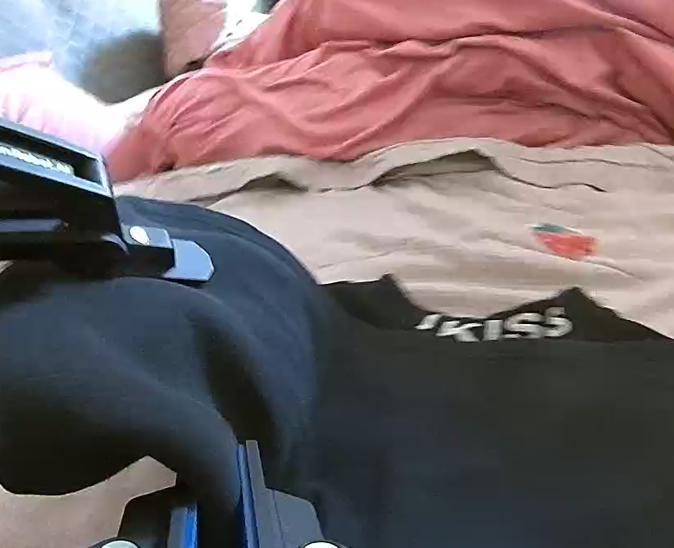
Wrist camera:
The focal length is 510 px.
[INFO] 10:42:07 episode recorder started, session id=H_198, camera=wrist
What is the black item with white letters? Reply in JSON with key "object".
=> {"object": "garment"}
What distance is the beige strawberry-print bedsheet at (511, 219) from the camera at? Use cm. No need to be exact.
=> Looks like 42 cm.
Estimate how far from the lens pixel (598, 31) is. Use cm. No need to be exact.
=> It's about 48 cm away.
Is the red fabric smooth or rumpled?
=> The red fabric is rumpled.
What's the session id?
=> H_198
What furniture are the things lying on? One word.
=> Bed
